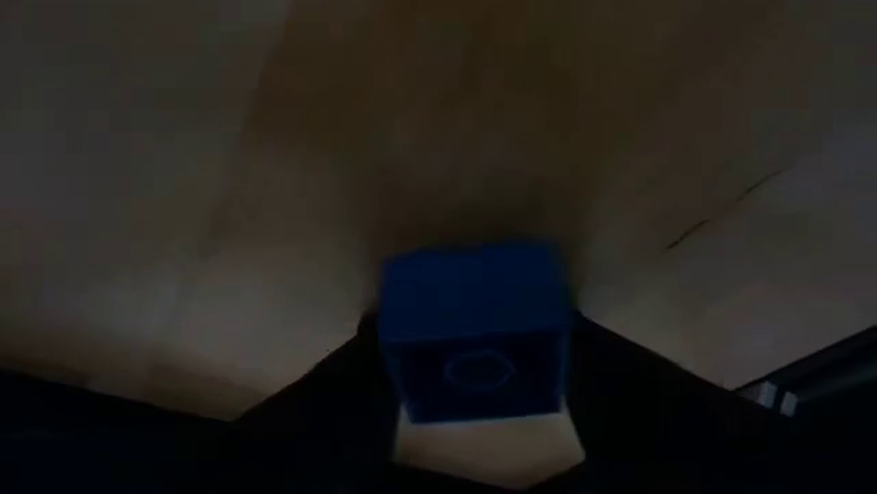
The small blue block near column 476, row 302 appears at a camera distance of 78 millimeters.
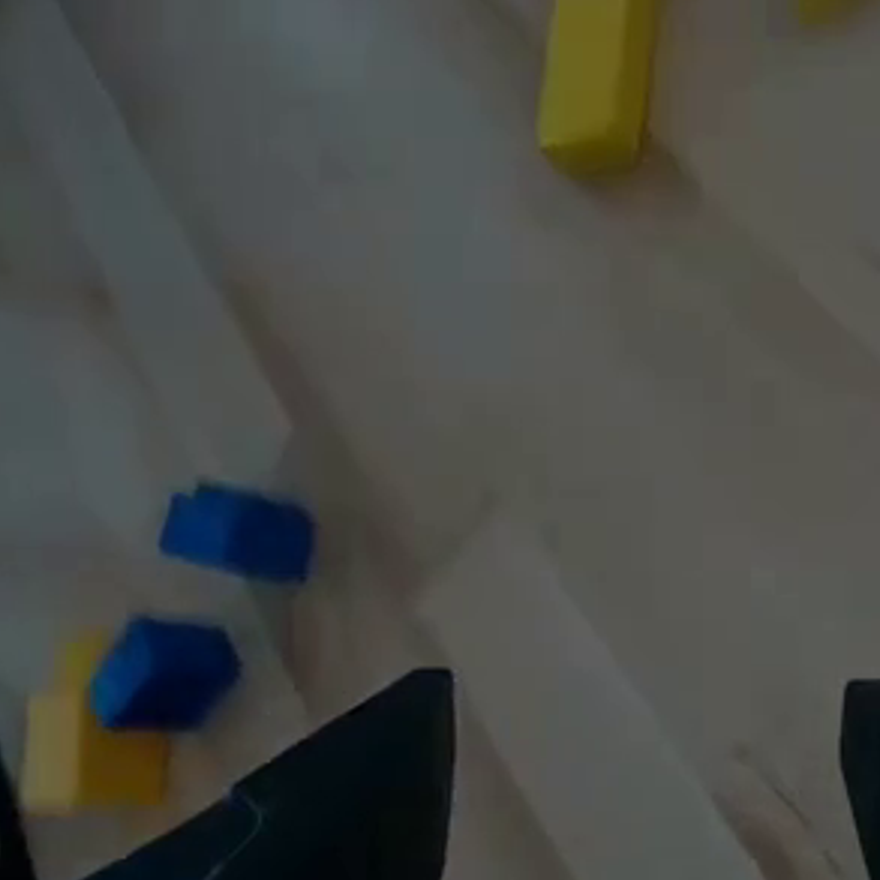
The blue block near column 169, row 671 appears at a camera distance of 292 millimeters.
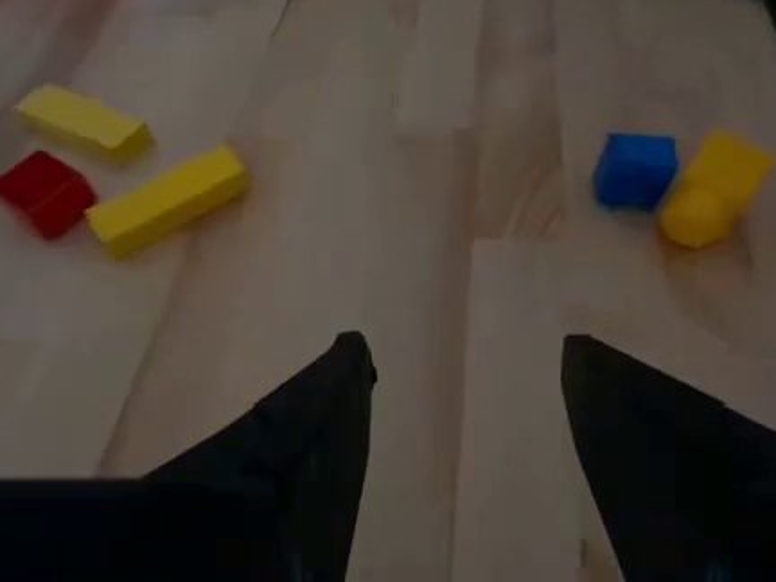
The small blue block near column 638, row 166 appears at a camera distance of 277 millimeters.
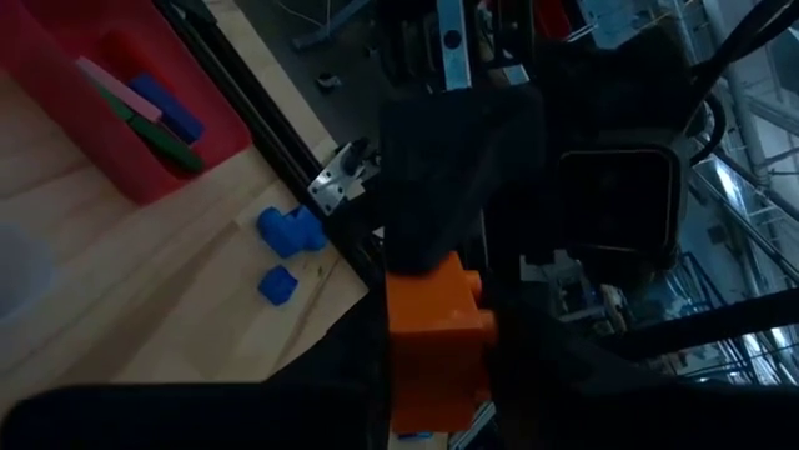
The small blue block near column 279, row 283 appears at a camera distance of 448 millimeters.
